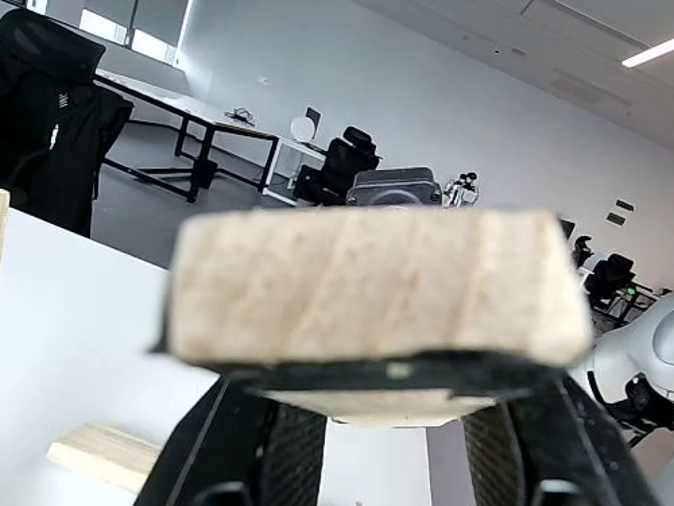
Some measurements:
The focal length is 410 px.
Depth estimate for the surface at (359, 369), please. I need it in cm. Roughly 4.8 cm.
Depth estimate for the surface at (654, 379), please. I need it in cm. Roughly 26.8 cm.
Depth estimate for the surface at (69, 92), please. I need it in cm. Roughly 123.6 cm.
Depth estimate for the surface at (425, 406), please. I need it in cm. Roughly 6.3 cm.
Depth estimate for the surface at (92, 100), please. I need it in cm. Roughly 125.8 cm.
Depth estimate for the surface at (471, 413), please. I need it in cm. Roughly 7.3 cm.
